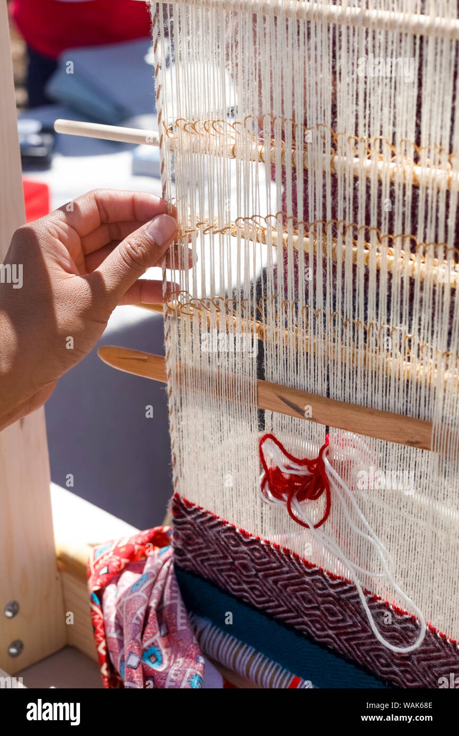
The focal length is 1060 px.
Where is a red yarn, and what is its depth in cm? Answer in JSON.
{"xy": [297, 481], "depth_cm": 75.8}
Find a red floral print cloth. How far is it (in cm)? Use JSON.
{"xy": [141, 615], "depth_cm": 85.1}
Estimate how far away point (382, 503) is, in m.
0.729
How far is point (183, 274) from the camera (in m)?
0.767
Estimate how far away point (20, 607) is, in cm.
95.3
